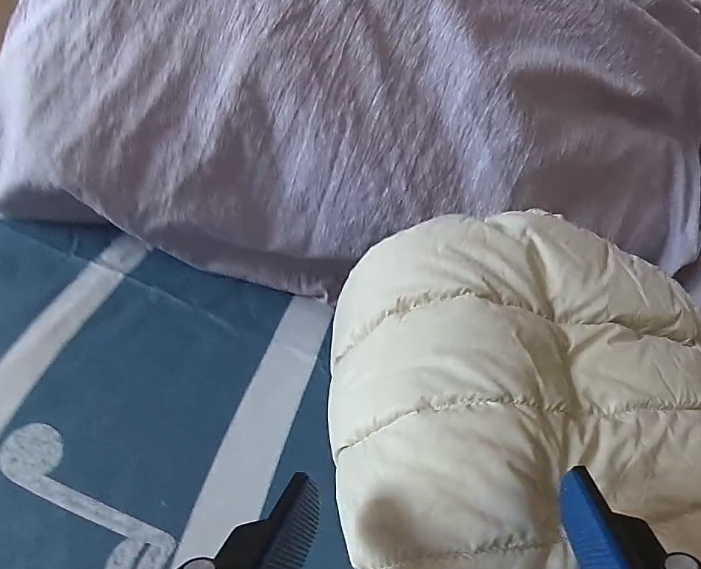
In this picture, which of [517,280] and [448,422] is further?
[517,280]

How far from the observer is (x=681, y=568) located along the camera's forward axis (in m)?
0.05

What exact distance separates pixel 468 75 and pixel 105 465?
254 millimetres

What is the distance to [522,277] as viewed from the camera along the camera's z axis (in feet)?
0.59

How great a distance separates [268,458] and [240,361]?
59 mm

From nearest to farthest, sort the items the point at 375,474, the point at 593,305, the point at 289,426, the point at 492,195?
the point at 375,474 < the point at 593,305 < the point at 289,426 < the point at 492,195

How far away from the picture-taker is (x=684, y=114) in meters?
0.26

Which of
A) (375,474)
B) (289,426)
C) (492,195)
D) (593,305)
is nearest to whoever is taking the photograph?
(375,474)

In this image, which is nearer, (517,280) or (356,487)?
(356,487)

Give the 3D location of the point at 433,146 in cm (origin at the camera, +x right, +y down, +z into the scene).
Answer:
(4.1, -7.4, 23.5)

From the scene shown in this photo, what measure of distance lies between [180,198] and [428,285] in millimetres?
148

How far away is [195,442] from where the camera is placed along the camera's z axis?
0.19m

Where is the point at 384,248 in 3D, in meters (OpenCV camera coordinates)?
(0.015, -0.016, 0.211)

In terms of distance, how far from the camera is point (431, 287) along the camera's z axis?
0.596 ft

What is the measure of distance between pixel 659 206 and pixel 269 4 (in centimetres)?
28.9

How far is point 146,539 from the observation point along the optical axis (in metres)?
0.15

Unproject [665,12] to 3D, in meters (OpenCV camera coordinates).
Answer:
(0.203, -0.209, 0.226)

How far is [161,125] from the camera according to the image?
227 mm

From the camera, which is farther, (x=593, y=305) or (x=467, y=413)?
(x=593, y=305)

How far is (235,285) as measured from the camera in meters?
0.28

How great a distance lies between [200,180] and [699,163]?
0.36m

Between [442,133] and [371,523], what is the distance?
0.632ft

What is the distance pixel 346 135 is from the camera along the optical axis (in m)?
0.23
